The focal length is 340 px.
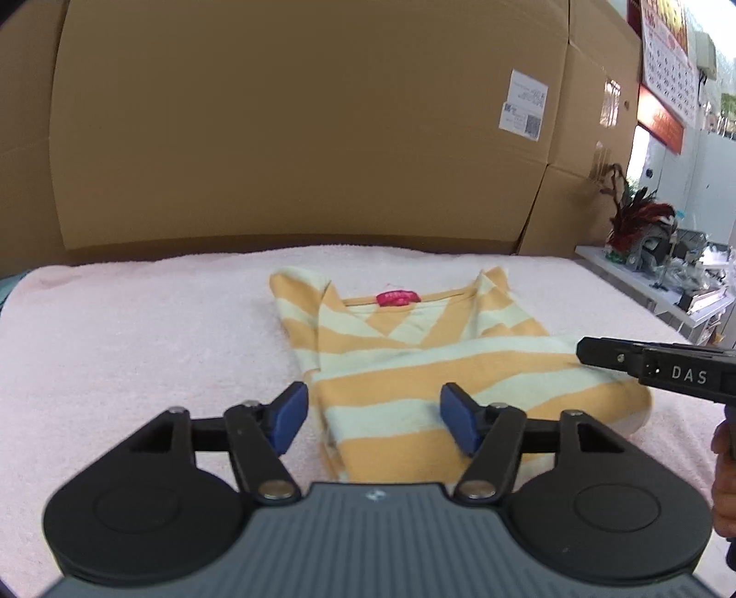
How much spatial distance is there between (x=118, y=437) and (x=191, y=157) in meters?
0.289

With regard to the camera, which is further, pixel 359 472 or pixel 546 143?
pixel 546 143

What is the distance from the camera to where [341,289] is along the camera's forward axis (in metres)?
0.328

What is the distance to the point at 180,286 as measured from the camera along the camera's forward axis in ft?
0.956

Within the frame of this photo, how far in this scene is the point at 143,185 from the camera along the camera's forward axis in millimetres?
296

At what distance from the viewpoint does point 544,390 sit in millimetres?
144

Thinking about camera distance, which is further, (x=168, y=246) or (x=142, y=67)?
(x=168, y=246)

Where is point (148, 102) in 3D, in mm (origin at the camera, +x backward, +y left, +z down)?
(-248, 241, -212)

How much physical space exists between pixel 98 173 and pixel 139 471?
0.381m

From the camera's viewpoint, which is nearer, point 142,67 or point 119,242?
point 142,67

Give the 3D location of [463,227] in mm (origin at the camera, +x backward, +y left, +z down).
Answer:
(-483, -124, -117)

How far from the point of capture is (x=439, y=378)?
0.162 m

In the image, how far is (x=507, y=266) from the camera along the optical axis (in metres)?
0.458

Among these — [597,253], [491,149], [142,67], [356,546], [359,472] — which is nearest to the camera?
[356,546]

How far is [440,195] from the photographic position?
43.9cm

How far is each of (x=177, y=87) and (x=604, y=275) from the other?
2.460 feet

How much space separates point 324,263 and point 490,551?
344 mm

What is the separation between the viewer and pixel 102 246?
309 mm

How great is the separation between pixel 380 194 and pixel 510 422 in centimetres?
36.5

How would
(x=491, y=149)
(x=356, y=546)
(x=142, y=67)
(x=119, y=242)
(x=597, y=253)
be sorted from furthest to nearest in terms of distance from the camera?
(x=597, y=253) > (x=491, y=149) > (x=119, y=242) > (x=142, y=67) > (x=356, y=546)

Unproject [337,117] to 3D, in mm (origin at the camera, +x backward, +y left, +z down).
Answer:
(-336, 46, -209)

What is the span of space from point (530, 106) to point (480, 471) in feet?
1.651

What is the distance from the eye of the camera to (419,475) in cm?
11.3
